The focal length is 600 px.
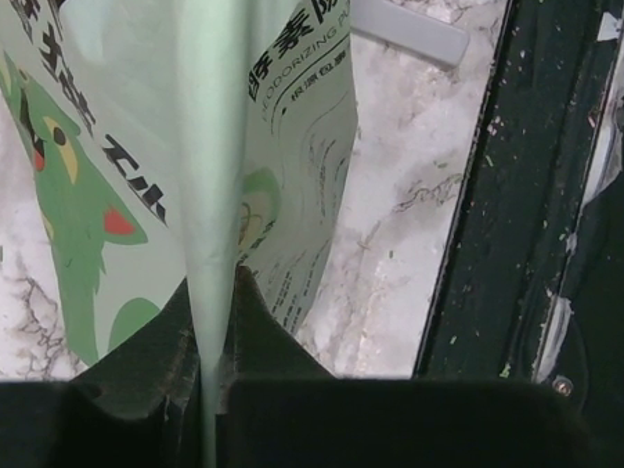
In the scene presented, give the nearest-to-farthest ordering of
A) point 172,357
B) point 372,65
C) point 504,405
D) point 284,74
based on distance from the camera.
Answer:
point 504,405
point 172,357
point 284,74
point 372,65

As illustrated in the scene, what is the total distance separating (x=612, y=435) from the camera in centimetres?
36.0

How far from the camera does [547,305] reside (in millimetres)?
355

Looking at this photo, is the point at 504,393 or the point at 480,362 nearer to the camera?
the point at 504,393

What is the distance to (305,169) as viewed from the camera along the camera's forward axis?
0.647 feet

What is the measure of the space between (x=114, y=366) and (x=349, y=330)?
27.0 centimetres

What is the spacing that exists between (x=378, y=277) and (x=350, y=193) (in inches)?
1.98

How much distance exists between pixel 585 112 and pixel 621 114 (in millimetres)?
20

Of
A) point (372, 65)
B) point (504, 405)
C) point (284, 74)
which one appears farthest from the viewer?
point (372, 65)

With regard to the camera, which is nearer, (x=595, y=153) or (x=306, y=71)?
(x=306, y=71)

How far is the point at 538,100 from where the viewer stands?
13.79 inches

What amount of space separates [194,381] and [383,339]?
275 millimetres

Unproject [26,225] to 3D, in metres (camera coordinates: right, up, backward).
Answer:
(-0.162, 0.005, -0.325)

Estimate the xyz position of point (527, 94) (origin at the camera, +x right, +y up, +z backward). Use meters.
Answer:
(0.122, 0.080, -0.350)

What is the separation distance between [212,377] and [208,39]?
51mm

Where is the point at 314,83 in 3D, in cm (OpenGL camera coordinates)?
(0.0, 4.3, -17.2)

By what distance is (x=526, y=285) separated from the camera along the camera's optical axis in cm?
35.4

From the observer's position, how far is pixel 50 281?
32.7 centimetres

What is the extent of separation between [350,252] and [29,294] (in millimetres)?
184

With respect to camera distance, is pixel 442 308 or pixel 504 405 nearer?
pixel 504 405

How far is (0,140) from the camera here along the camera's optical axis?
1.053 ft

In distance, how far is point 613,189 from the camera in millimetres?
354

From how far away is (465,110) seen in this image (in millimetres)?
346
